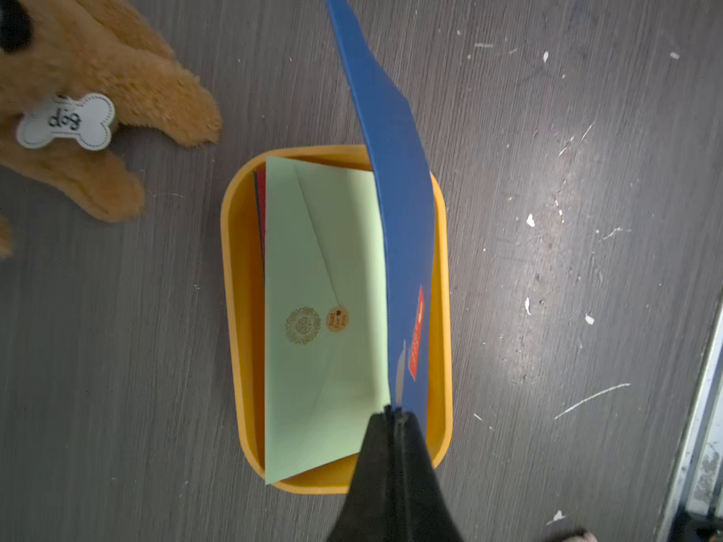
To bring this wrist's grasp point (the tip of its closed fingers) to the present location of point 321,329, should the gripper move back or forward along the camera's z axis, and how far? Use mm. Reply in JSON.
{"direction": "forward", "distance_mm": 126}

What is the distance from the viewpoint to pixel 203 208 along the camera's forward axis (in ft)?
0.97

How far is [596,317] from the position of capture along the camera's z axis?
0.885ft

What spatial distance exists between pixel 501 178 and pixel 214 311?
294 mm

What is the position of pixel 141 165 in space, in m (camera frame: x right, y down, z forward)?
(-0.202, -0.092, 0.295)

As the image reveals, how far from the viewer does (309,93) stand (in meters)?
0.27

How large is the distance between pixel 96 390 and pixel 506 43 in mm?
493

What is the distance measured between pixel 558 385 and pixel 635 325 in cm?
8.9

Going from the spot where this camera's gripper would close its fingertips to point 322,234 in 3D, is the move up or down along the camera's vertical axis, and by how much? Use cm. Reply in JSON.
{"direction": "up", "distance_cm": 7.2}

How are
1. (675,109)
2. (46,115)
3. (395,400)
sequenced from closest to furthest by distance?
(395,400) < (46,115) < (675,109)

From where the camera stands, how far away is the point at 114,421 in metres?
0.33

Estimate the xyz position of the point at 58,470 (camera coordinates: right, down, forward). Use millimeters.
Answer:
(-301, 187, 336)

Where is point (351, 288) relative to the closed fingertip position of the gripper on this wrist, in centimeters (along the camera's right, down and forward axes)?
(-1.4, -3.6, 12.9)

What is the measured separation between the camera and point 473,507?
0.984 feet

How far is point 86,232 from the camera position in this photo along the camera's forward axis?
0.31 m

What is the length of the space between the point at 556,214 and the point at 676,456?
0.25 m

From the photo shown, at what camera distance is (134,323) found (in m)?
0.31

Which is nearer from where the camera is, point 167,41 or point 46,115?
point 46,115

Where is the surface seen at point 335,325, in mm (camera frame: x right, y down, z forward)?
(-18, 37, 225)

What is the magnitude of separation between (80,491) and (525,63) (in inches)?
22.76

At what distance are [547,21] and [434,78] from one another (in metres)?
0.11

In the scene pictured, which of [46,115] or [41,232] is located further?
[41,232]

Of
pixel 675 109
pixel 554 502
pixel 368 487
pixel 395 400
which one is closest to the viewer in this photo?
pixel 368 487

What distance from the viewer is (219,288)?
301 mm

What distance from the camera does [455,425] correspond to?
29.3cm

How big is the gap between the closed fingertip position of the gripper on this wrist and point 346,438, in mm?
162

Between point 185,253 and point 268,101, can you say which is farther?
point 185,253
